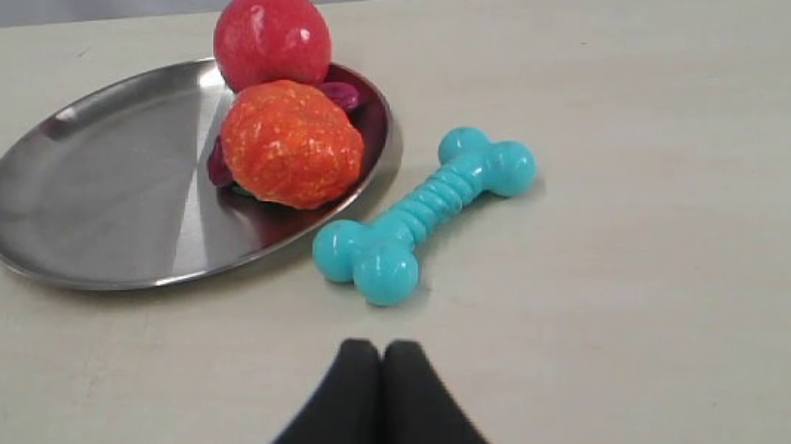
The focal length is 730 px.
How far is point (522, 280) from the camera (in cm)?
36.0
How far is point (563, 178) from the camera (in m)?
0.422
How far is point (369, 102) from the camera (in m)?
0.493
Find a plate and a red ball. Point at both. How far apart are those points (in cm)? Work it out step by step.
Plate: at (104, 203), depth ≈ 46.1 cm
Red ball: at (271, 33), depth ≈ 48.5 cm
Offset in the image plane ≈ 15.2 cm
Depth offset = 48.5 - 46.1 = 2.4 cm
Total distance = √(offset in the image plane² + depth offset²) = √(15.2² + 2.4²) = 15.4 cm
